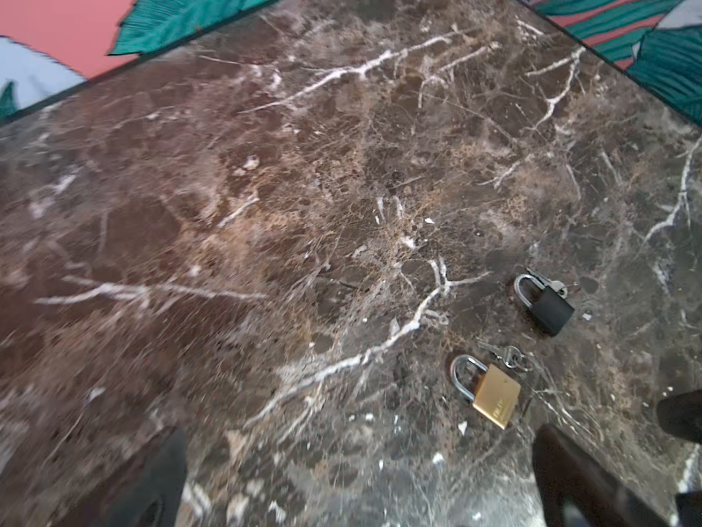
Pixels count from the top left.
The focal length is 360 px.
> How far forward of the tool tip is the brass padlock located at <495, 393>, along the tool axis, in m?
0.132 m or so.
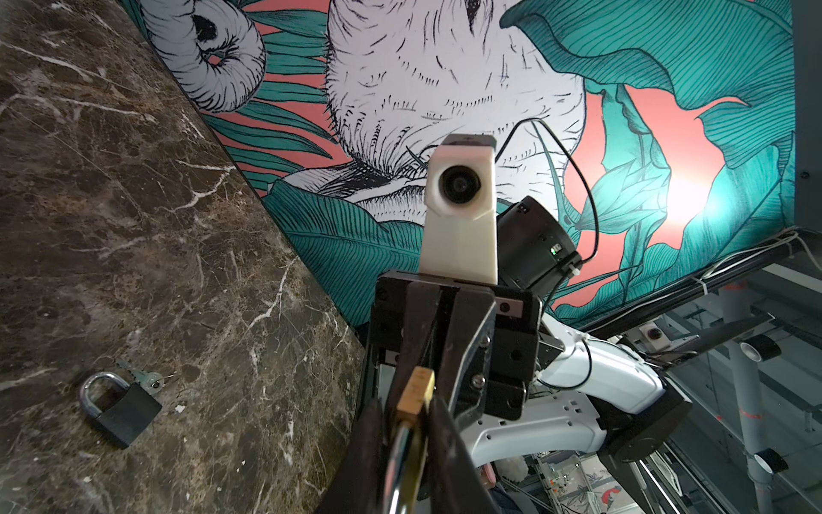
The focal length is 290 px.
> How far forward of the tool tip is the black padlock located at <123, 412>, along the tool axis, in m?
0.076 m or so.
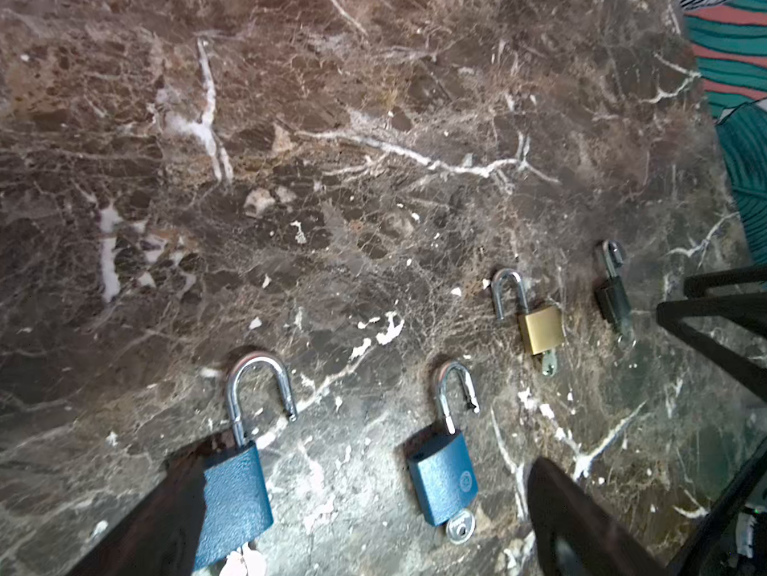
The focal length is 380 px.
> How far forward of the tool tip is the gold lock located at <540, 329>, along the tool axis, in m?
0.163 m or so.
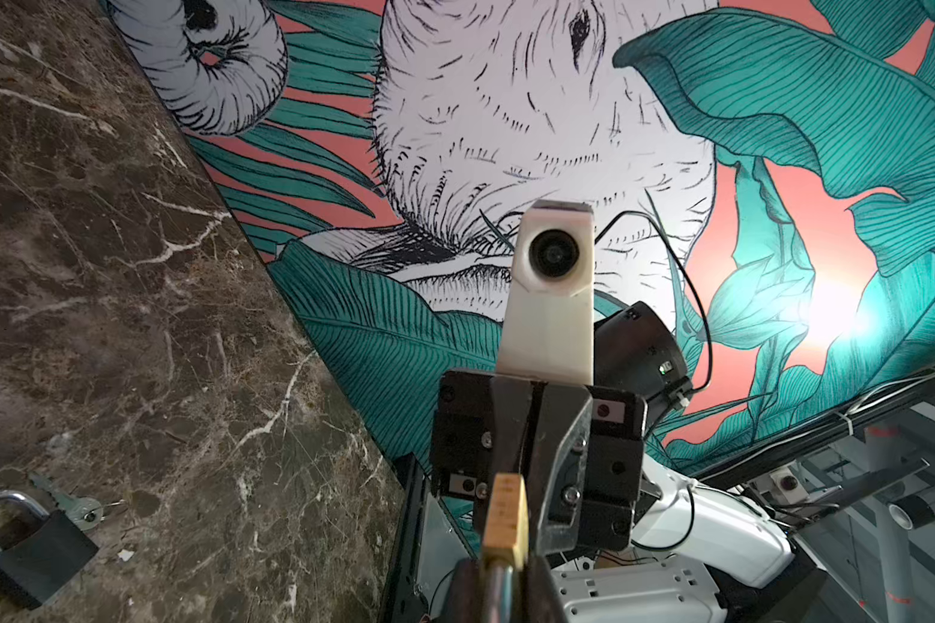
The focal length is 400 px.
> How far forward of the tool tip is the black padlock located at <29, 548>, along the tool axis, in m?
0.069 m or so.
